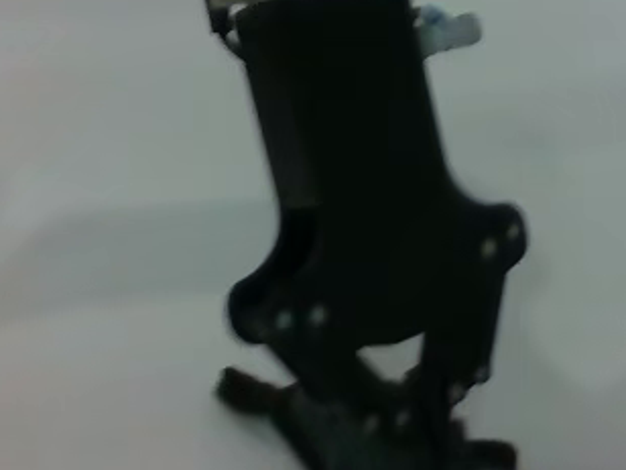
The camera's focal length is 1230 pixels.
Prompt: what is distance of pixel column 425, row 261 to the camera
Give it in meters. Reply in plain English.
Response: Approximately 0.318 metres.

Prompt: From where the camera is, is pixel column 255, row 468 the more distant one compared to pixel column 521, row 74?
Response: no

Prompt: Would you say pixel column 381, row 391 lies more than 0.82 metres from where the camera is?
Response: no

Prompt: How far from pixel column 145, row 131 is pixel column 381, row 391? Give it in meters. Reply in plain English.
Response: About 0.290 metres.

